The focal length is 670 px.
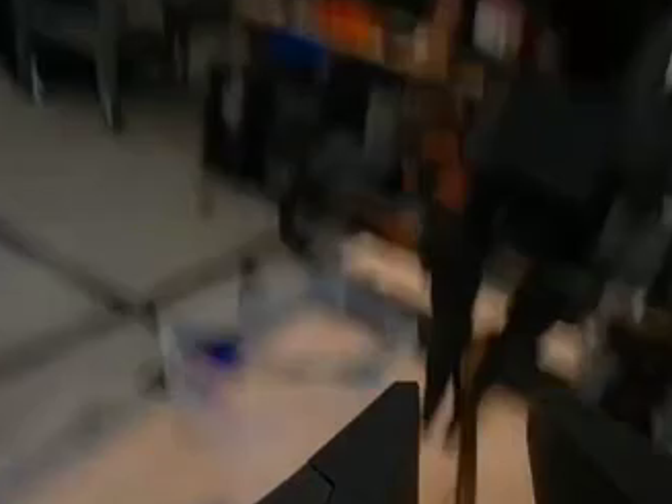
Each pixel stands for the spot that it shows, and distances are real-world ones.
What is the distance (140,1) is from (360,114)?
1353 millimetres

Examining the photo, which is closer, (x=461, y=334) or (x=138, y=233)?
(x=461, y=334)

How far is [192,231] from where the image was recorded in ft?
9.218

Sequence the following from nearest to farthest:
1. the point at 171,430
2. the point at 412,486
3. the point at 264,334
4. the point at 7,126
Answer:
1. the point at 412,486
2. the point at 171,430
3. the point at 264,334
4. the point at 7,126

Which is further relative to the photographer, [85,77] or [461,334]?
[85,77]

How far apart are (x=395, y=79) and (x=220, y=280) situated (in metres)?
1.322

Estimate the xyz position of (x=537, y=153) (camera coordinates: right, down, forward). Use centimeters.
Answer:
(7.5, -3.7, 24.3)

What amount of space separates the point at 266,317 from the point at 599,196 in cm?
50.5

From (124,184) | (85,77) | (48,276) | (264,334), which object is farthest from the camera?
(85,77)

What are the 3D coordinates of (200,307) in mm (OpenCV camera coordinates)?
(-450, 191, 2319)

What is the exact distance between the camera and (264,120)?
3.066 m

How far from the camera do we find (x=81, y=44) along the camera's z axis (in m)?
3.638

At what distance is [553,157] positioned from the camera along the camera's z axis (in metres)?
0.240

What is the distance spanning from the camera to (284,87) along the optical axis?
10.047 ft

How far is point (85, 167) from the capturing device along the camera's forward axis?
3169 millimetres

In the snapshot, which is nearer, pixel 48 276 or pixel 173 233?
pixel 48 276

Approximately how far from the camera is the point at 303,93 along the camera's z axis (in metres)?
3.055

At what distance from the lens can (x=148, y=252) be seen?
2.591m

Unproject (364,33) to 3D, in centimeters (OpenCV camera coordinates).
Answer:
(13.8, -96.4, 304.4)

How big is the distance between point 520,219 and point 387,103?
3.047 meters

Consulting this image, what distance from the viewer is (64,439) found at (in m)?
0.479

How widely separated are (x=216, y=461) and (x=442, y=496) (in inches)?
7.38

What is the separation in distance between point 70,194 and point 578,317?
2919mm
